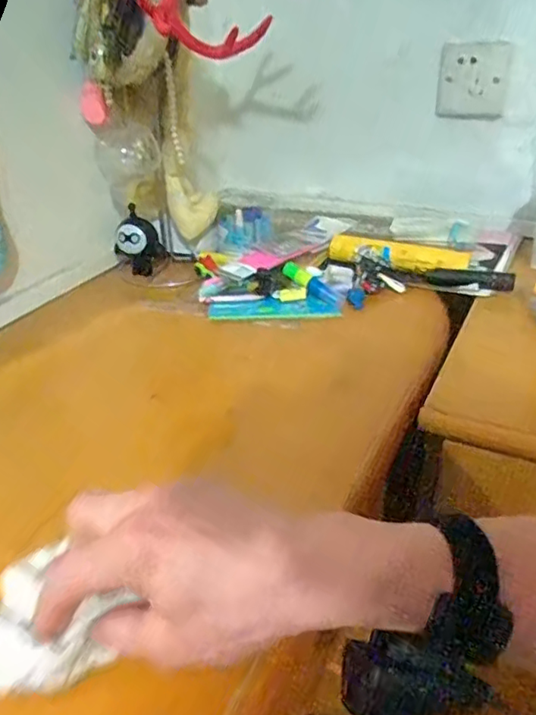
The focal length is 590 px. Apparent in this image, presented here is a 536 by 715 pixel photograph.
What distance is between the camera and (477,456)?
0.508 metres

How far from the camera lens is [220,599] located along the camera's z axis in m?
0.253

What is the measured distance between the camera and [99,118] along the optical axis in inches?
27.92

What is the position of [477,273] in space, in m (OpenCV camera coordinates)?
(0.247, -0.099, 0.693)

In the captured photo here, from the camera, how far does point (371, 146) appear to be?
3.635ft

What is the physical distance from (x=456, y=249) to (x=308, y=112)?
1.563 feet

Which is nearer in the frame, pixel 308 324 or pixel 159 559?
pixel 159 559

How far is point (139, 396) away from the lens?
578 millimetres

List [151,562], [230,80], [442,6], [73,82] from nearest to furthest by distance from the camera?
[151,562]
[73,82]
[442,6]
[230,80]

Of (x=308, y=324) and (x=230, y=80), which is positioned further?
(x=230, y=80)

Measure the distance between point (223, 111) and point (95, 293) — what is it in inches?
19.52

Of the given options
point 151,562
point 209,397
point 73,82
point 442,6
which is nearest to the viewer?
point 151,562

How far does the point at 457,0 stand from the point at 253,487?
748 millimetres

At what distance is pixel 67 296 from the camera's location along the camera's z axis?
70.4 centimetres

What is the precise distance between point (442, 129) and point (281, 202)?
11.06 inches

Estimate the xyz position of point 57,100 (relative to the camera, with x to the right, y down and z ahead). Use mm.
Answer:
(-258, -316, 719)

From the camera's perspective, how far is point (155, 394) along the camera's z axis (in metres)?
0.586

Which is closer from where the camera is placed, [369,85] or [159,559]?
[159,559]

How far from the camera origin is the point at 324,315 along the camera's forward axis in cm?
66.0

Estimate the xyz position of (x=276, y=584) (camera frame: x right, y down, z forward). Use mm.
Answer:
(4, 99, 255)

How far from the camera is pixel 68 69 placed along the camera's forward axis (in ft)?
2.272

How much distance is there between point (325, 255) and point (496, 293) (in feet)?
0.719

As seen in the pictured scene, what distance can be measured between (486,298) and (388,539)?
1.582ft
